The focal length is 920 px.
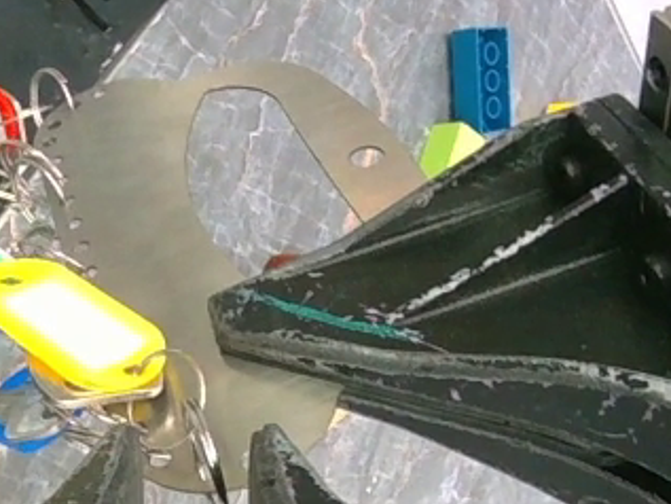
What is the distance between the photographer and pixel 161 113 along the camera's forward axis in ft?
0.768

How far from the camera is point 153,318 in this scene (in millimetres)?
189

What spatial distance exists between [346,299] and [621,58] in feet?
1.991

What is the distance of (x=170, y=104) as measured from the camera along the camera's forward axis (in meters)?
0.236

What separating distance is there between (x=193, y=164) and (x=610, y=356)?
0.328 meters

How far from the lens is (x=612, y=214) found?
171 millimetres

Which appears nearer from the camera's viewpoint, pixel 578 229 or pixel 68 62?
pixel 578 229

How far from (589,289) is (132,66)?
12.25 inches

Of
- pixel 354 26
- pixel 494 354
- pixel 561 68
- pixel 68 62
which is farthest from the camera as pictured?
pixel 561 68

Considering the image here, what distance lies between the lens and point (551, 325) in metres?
0.163

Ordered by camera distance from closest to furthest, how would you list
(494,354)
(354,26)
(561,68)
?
(494,354)
(354,26)
(561,68)

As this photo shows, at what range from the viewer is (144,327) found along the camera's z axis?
17.6cm

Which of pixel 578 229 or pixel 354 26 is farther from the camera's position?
pixel 354 26

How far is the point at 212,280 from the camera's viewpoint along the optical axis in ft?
0.638

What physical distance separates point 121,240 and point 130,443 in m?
0.086

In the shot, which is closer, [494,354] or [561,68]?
[494,354]

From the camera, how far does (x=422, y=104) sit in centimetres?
57.4

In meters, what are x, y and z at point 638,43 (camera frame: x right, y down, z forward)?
(0.222, -0.154, 0.740)

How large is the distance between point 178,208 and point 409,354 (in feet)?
0.243

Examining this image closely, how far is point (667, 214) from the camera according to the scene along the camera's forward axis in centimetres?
15.7

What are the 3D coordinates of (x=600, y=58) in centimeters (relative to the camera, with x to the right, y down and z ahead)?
(18.6, -13.7, 70.6)

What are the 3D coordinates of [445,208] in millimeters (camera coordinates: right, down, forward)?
(21, -8, 185)

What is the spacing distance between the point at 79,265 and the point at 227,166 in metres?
0.272
